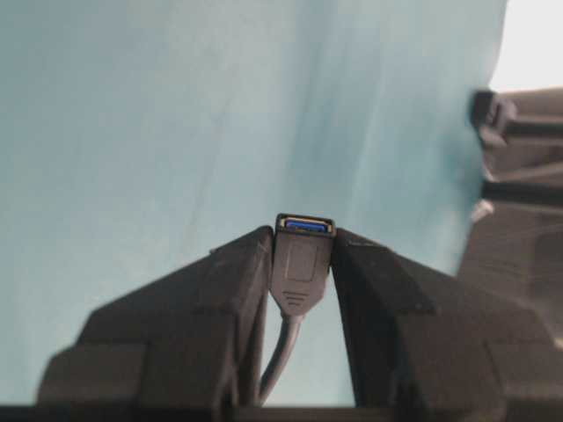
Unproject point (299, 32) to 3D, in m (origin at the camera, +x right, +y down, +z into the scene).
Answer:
(0.017, -0.105, 0.335)

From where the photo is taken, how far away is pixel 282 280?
0.158 metres

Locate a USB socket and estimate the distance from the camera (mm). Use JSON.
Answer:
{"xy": [303, 255], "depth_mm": 156}

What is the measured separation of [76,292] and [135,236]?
40 mm

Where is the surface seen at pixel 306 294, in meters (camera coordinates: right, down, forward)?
(0.010, 0.024, 0.159)

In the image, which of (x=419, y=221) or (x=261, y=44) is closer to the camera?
(x=261, y=44)

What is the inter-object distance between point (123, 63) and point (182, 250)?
0.104 metres

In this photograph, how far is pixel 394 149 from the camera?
42.0 cm

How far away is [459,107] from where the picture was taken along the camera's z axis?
481 millimetres

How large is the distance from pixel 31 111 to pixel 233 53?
0.115 metres

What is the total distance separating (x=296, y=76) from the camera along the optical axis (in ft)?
1.112

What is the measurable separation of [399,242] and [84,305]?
0.905 ft

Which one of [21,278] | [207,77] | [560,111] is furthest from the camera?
[560,111]

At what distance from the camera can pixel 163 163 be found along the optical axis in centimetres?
28.9

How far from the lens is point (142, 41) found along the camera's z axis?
0.266 m

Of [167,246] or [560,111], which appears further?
[560,111]

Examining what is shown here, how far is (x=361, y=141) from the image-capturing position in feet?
1.287

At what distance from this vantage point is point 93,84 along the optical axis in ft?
0.830
